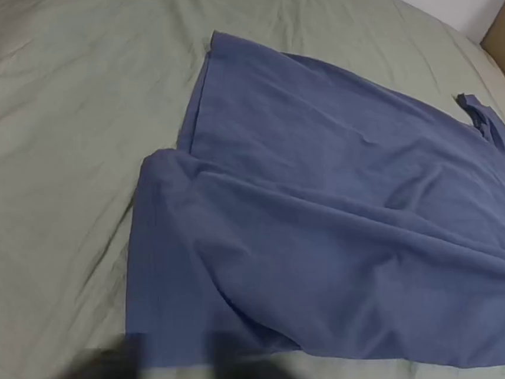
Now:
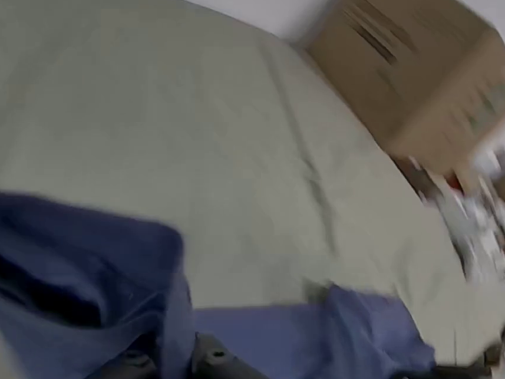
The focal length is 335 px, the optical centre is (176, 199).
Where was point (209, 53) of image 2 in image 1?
[419, 42]
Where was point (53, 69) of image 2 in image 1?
[304, 35]
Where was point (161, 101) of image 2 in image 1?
[406, 81]
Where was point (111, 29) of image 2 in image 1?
[332, 7]
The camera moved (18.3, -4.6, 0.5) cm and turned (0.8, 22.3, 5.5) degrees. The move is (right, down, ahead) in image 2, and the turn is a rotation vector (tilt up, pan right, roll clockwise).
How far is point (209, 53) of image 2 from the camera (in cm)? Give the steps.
Same point in image 1: (419, 42)
Lens distortion: too large to triangulate
Depth by eye ≈ 75.9 cm
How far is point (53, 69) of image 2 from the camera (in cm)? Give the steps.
Same point in image 1: (304, 35)
Lens distortion: too large to triangulate
Depth by eye ≈ 48.8 cm
